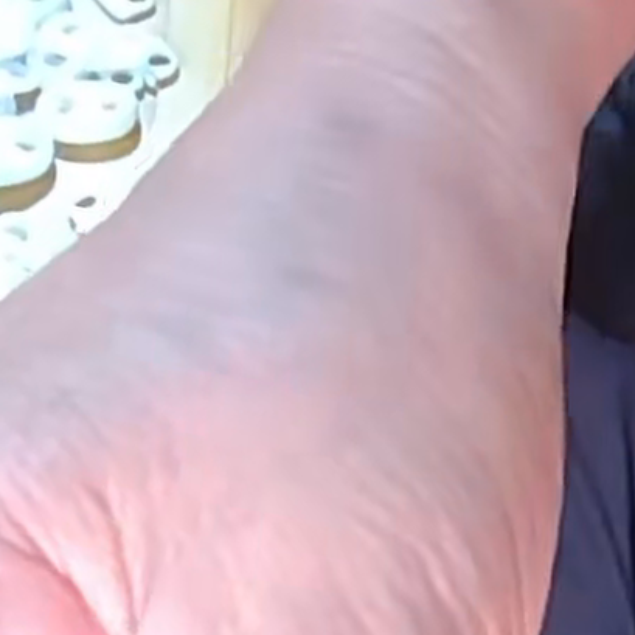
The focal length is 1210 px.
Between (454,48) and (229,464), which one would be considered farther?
(454,48)

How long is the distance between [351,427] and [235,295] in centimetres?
1.4

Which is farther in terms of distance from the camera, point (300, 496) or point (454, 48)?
point (454, 48)

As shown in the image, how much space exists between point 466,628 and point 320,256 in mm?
31

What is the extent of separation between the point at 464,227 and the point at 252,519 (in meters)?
0.037

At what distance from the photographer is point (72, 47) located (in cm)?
26.5

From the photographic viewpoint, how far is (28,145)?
25.1 centimetres

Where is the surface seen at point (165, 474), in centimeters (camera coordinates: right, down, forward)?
(-1.1, 1.2, 9.0)

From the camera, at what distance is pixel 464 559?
9.5 cm

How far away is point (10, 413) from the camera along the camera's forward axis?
3.53 inches

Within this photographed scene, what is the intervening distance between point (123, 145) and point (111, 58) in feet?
0.077

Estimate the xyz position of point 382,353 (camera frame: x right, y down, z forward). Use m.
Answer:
(0.005, 0.003, 0.100)

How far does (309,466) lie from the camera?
9.3 centimetres

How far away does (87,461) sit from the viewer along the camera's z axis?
0.292 feet

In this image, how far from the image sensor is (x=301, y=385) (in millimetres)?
95

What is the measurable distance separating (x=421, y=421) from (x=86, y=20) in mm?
198

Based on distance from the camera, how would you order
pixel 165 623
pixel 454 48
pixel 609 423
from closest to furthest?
1. pixel 165 623
2. pixel 454 48
3. pixel 609 423

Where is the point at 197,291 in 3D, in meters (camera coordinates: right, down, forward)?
(-0.010, -0.002, 0.099)

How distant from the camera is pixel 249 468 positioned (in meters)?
0.092

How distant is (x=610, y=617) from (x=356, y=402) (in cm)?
26.0

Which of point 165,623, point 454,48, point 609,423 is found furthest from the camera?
point 609,423

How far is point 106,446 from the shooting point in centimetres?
9.0

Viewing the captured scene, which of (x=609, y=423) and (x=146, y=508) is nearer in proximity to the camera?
(x=146, y=508)
